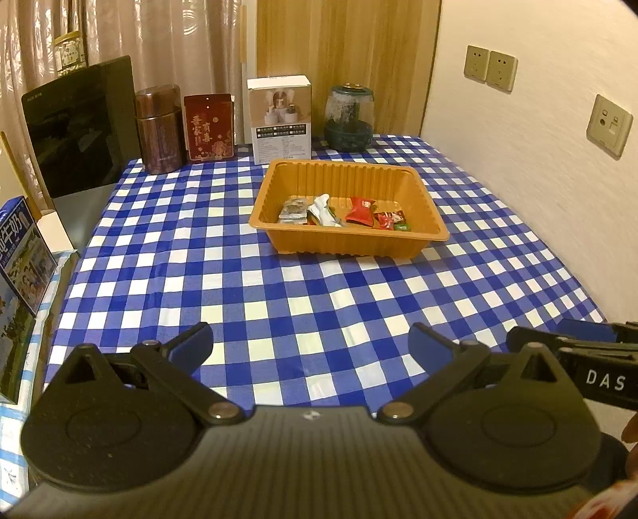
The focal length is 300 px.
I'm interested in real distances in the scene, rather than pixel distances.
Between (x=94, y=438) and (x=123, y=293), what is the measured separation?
37.9cm

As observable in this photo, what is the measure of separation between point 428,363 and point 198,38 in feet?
5.236

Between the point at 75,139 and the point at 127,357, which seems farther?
the point at 75,139

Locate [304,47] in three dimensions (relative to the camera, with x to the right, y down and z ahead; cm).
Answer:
(-1.8, -50.6, 61.0)

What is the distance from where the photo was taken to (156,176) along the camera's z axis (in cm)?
60.2

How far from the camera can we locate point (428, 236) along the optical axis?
0.377 metres

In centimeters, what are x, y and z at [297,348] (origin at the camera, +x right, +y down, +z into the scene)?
(-1.6, 10.7, 32.0)

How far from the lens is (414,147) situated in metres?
0.785

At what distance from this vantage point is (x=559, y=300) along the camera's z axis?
1.204 feet

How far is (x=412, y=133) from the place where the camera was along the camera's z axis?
2.797ft

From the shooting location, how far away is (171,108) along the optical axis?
544 millimetres

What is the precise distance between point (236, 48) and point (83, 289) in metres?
1.364

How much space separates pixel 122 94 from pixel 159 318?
755 mm

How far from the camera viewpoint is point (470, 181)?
2.138ft

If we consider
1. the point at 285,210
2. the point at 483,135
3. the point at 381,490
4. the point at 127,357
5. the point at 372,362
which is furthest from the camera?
the point at 483,135

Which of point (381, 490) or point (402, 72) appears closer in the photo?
point (381, 490)

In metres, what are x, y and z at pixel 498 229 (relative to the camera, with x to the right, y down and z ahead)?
(0.375, -0.046, 0.510)

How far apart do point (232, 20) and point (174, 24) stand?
30.0 centimetres

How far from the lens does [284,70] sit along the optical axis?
2.100ft

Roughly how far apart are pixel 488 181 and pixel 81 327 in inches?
33.65

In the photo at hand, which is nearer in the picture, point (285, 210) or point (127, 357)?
point (127, 357)

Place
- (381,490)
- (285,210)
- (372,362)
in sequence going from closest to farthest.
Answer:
(381,490) < (372,362) < (285,210)

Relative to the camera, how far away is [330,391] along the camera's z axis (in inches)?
11.07
